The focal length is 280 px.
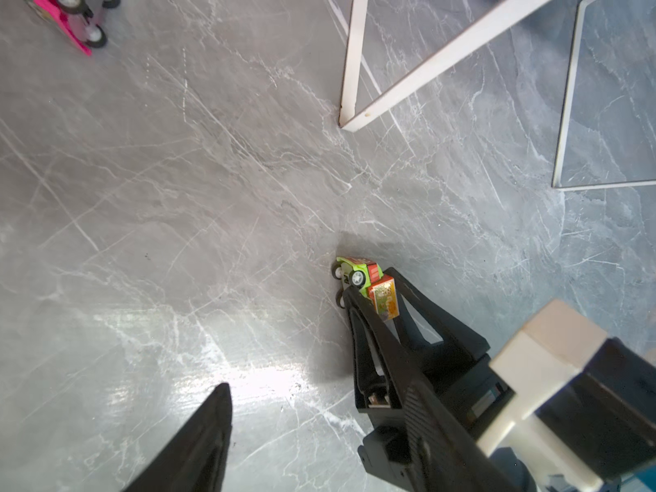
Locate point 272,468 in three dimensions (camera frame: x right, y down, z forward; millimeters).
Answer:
(-43, 159, 212)

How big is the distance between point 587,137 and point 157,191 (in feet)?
1.569

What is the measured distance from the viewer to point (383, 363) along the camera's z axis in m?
0.163

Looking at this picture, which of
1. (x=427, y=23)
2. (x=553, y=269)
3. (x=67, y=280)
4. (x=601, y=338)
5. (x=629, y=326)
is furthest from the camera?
(x=629, y=326)

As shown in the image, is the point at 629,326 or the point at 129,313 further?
the point at 629,326

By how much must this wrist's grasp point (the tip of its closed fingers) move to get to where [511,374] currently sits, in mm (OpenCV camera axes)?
(77, -1, 19)

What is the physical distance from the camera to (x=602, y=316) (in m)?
0.404

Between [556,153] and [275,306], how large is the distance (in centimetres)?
35.9

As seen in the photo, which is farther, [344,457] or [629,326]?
[629,326]

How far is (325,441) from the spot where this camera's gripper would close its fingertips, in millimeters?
168

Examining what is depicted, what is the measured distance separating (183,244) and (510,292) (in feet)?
1.082

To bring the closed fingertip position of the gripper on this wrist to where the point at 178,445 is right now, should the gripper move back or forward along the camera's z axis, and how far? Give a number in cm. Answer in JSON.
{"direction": "back", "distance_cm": 2.8}

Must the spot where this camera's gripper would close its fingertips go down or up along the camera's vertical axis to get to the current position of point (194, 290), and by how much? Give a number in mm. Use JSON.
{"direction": "up", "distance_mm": 22}

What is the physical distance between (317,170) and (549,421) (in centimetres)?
17.8

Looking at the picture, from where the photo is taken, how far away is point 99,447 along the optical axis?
0.164 m

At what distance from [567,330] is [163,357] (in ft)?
0.684

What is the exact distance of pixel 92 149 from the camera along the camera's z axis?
5.92 inches

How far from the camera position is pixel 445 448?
0.230ft

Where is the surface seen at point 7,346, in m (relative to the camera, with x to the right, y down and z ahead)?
(-0.170, 0.050, 0.143)

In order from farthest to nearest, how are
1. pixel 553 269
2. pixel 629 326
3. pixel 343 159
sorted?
pixel 629 326
pixel 553 269
pixel 343 159

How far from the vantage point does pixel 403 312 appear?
21.7cm

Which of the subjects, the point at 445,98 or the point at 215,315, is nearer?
the point at 215,315

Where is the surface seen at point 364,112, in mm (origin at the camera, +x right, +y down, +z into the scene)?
(23, -80, 176)

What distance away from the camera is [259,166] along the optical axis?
0.619ft

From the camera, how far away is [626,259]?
419 mm

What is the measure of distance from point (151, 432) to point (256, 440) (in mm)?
71

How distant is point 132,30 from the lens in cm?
15.3
